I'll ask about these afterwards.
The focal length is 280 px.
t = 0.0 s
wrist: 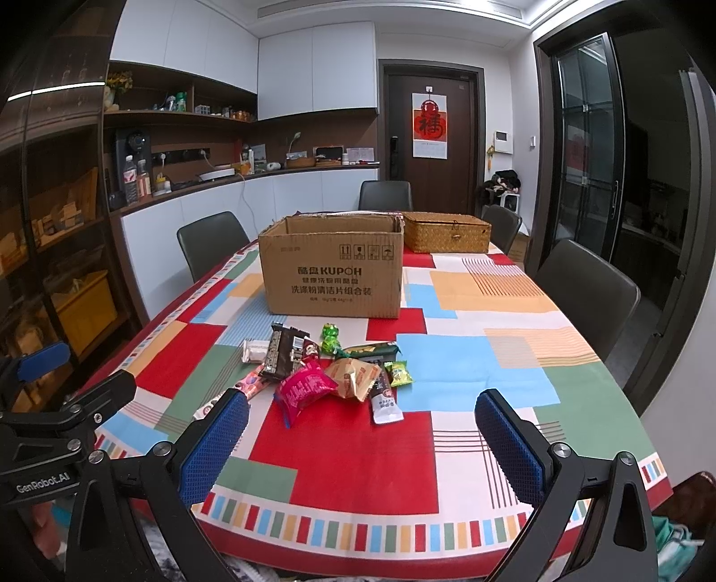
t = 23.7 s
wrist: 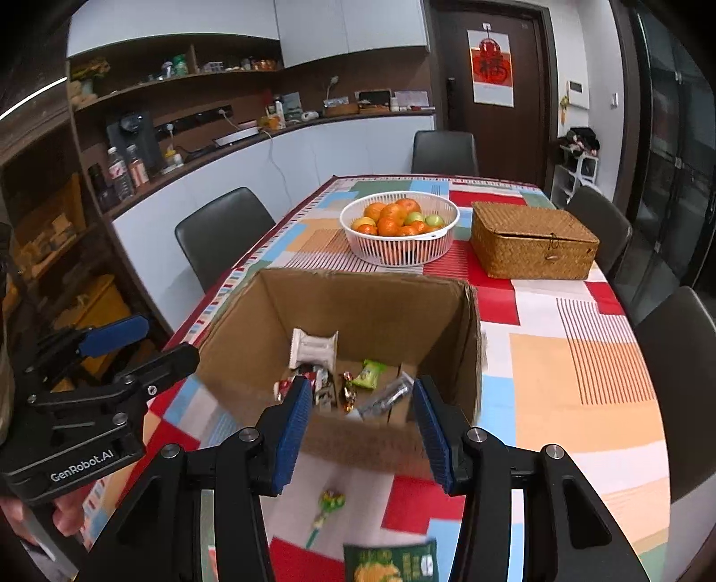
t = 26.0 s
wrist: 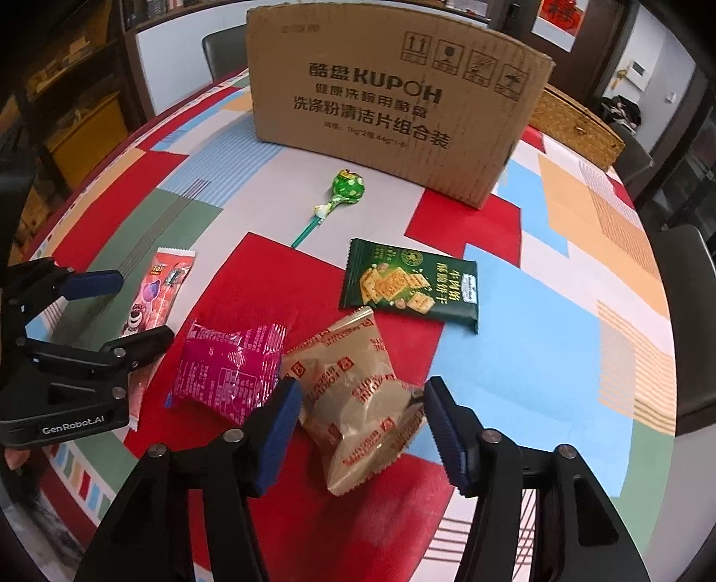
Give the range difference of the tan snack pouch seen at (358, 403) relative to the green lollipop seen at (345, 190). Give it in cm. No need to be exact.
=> -8cm
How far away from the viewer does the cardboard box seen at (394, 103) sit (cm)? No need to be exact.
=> 16cm
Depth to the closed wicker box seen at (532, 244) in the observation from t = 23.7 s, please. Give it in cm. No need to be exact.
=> 41cm
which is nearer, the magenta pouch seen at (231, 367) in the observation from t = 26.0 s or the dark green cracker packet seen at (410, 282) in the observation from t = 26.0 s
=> the magenta pouch
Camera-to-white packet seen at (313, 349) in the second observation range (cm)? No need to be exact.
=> 32cm
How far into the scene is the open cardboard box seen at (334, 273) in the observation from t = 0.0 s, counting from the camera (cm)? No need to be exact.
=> 43cm
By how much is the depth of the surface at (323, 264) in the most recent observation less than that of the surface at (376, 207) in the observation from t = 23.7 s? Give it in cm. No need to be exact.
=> 44cm
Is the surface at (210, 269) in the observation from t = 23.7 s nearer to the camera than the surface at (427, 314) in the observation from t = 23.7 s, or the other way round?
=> the surface at (427, 314) in the observation from t = 23.7 s
